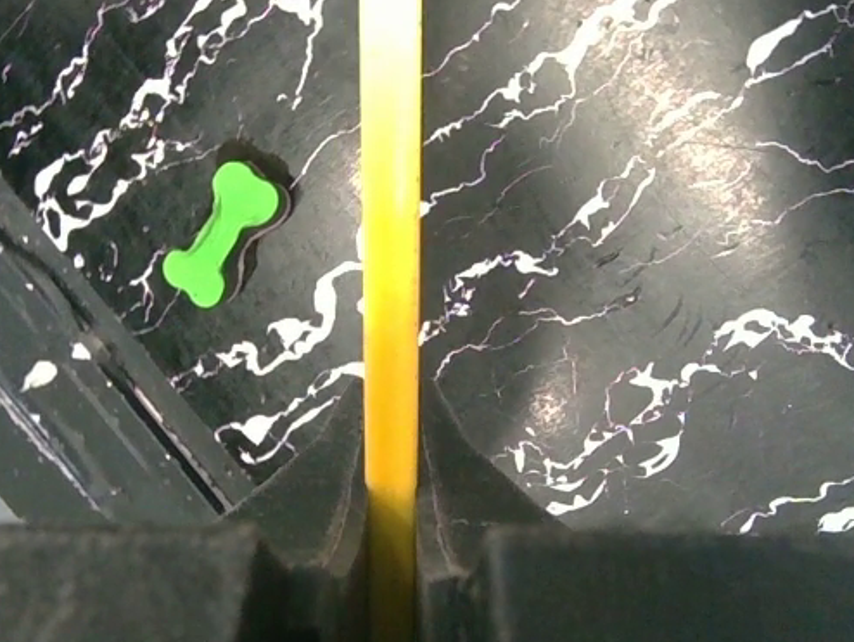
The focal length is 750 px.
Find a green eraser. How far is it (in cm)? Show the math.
Position in the image: (248, 208)
Edge pixels: (184, 293), (262, 176)
Apparent size = sqrt((262 - 184)^2 + (293 - 176)^2) = 141 px
True size: about 7.2 cm
Distance from the camera = focal length * true size / apparent size = 750 * 7.2 / 141 = 38.3 cm
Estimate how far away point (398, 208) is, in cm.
8.2
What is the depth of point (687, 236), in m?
0.342
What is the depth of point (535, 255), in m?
0.359
